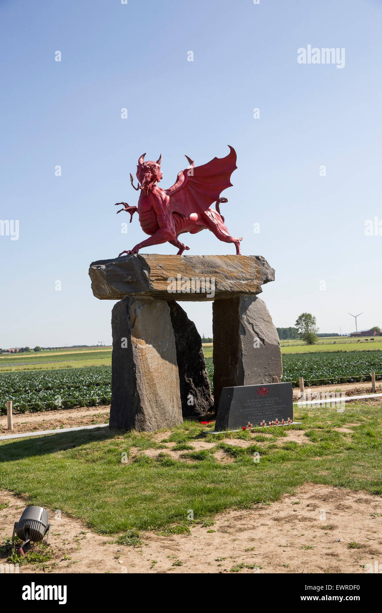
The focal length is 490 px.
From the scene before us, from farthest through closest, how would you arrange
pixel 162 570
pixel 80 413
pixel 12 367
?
pixel 12 367 > pixel 80 413 > pixel 162 570

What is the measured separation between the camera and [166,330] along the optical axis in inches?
401

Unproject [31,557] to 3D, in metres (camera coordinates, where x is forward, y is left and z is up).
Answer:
(4.60, 1.50, -2.36)

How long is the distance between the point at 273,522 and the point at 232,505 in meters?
0.71

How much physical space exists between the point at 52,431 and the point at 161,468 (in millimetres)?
5837

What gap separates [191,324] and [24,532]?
25.8 ft

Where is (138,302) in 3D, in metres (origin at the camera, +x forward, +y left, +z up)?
(9.73, 1.05, 0.07)

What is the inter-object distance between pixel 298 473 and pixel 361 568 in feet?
9.79

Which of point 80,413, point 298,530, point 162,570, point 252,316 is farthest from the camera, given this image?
point 80,413

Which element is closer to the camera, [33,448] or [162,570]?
[162,570]

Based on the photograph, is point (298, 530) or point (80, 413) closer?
point (298, 530)

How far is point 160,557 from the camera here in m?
4.54

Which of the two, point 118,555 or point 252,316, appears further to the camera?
point 252,316

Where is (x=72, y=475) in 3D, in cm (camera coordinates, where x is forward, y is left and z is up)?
(744, 181, -257)

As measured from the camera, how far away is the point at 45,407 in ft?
59.1

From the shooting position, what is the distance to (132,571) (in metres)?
4.23

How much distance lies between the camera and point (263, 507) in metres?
5.90

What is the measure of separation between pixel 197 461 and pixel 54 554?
3378 mm

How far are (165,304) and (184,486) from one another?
14.8ft

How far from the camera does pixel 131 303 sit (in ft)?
31.8

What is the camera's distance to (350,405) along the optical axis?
13.9m

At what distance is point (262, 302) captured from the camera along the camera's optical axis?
11211 mm

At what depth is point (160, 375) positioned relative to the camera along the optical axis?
9750mm
